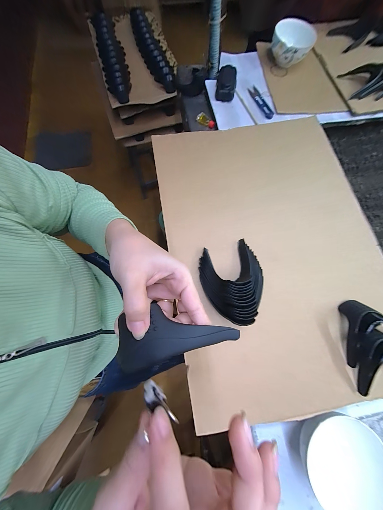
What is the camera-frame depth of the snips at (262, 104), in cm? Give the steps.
Opposite edges: (249, 88), (271, 119)
True span parallel to the image plane: about 10.2 cm
Apparent span = sqrt((271 - 249)^2 + (119 - 88)^2) = 38 px
Focal length: about 170 px
Distance = focal length * true span / apparent span = 170 * 10.2 / 38 = 45.6 cm
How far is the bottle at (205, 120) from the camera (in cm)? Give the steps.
Opposite edges: (197, 115), (214, 127)
True span parallel to the image plane: about 5.9 cm
Apparent span = sqrt((214 - 197)^2 + (127 - 115)^2) = 21 px
Distance = focal length * true span / apparent span = 170 * 5.9 / 21 = 47.8 cm
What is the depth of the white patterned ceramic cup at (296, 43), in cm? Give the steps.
Opposite edges: (287, 18), (287, 68)
True span parallel to the image plane: about 14.3 cm
Apparent span = 68 - 18 = 50 px
Distance = focal length * true span / apparent span = 170 * 14.3 / 50 = 48.6 cm
